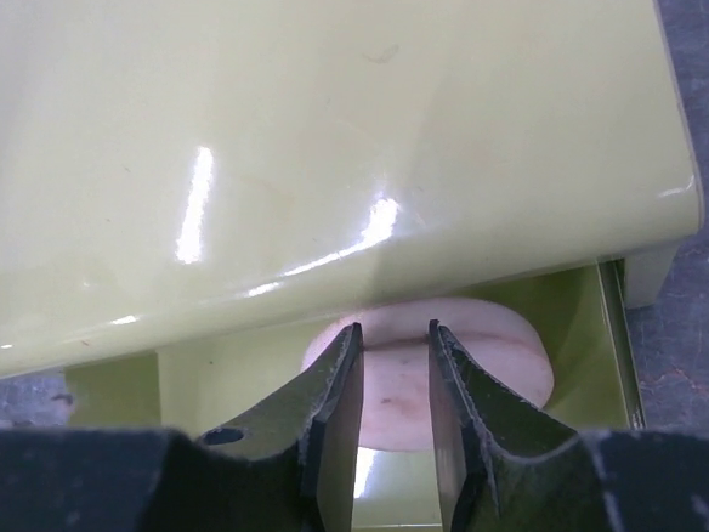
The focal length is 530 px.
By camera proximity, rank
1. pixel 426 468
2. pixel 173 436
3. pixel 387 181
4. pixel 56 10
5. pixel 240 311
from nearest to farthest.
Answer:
1. pixel 173 436
2. pixel 387 181
3. pixel 240 311
4. pixel 56 10
5. pixel 426 468

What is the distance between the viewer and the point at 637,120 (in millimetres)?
108

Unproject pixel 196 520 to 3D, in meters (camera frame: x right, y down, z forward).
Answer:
(-0.011, 0.018, 0.038)

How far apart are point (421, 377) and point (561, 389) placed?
0.066 metres

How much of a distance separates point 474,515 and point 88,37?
188mm

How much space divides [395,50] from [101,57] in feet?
0.336

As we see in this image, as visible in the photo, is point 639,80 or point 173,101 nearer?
point 639,80

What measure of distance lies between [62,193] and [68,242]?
0.054ft

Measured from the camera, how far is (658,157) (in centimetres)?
10.6

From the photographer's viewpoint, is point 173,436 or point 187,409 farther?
point 187,409

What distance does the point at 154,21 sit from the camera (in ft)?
0.549

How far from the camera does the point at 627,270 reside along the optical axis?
0.544 feet

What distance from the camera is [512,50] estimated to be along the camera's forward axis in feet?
0.394

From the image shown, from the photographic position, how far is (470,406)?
8.5 centimetres

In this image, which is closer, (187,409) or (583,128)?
(583,128)

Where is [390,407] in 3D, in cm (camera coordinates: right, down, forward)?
(1.2, 4.7, 17.1)

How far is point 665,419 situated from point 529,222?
7.49 inches

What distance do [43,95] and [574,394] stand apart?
8.60 inches

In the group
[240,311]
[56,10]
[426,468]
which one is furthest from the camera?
[426,468]

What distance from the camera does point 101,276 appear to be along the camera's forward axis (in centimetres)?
17.5

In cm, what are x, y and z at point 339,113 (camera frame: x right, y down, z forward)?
(-0.3, -4.0, 13.9)

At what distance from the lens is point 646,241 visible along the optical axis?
0.378ft

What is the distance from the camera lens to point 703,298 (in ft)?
0.809
